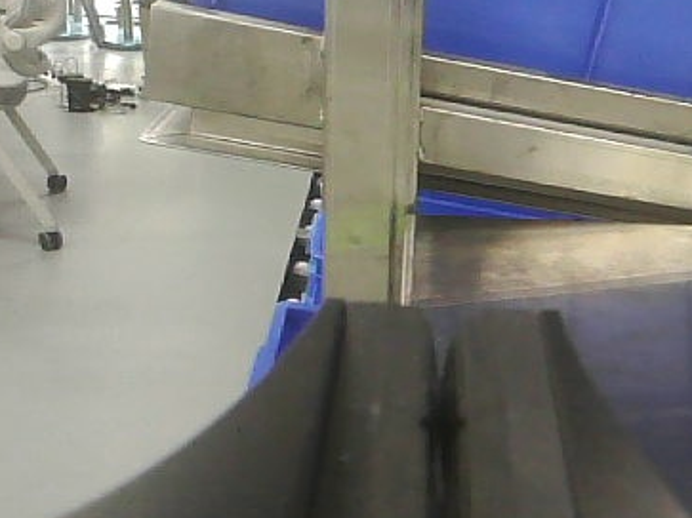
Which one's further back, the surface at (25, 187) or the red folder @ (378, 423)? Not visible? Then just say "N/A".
N/A
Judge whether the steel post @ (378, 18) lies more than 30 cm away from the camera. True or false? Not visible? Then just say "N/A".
true
